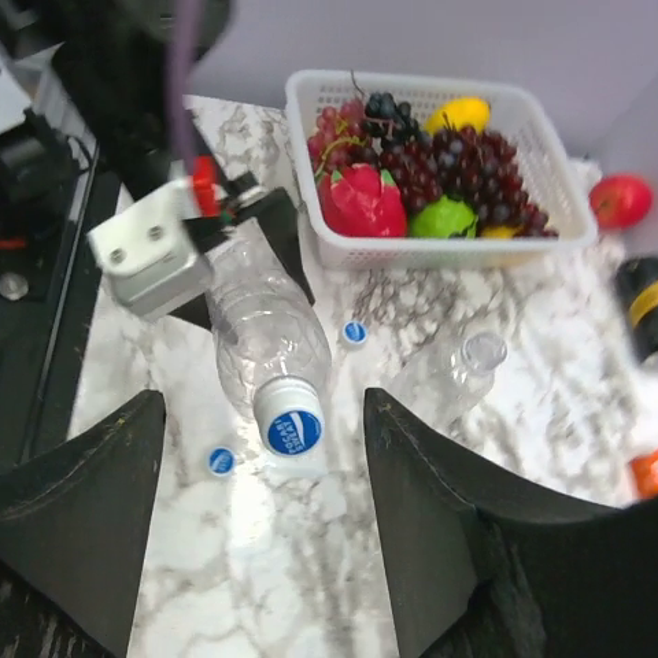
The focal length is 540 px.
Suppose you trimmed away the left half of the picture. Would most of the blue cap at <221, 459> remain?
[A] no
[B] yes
A

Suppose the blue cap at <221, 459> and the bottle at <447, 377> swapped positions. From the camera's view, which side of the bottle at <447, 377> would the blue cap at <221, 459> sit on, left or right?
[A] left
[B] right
B

